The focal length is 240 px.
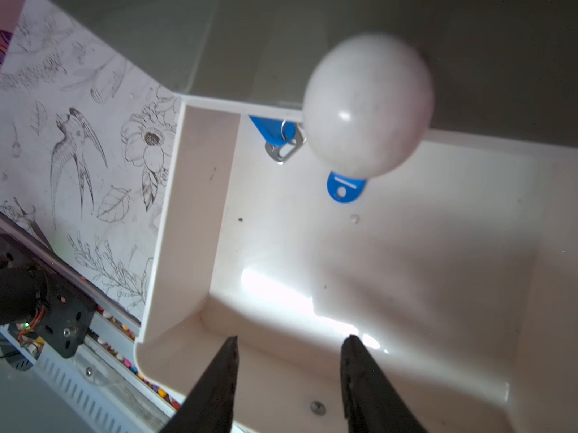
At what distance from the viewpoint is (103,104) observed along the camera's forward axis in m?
0.323

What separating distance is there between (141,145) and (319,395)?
31.2 cm

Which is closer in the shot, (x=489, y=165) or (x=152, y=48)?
(x=152, y=48)

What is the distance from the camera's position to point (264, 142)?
168 mm

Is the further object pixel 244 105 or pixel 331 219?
pixel 331 219

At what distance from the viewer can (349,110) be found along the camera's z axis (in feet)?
0.167

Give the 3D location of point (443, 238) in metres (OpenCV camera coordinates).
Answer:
(0.087, 0.011, 0.136)

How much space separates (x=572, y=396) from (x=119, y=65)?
0.478 m

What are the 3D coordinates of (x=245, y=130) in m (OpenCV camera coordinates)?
(-0.031, -0.056, 0.172)

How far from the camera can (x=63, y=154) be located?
13.31 inches

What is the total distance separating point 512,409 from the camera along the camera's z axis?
12.4 centimetres

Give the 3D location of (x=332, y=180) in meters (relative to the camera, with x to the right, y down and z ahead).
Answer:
(0.028, -0.021, 0.153)

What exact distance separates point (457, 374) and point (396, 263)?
6.3cm

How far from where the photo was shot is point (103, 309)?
0.309m

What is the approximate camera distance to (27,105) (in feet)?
1.196

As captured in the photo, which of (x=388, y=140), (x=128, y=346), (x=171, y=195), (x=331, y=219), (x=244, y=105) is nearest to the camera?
(x=388, y=140)

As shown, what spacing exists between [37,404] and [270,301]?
15.40 inches

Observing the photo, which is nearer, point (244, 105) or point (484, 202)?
point (244, 105)

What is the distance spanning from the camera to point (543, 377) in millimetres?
112

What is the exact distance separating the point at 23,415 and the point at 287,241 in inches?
17.62

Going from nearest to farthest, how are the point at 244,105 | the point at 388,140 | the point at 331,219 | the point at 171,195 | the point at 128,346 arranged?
the point at 388,140
the point at 244,105
the point at 171,195
the point at 331,219
the point at 128,346

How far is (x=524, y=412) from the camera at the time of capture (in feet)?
0.389
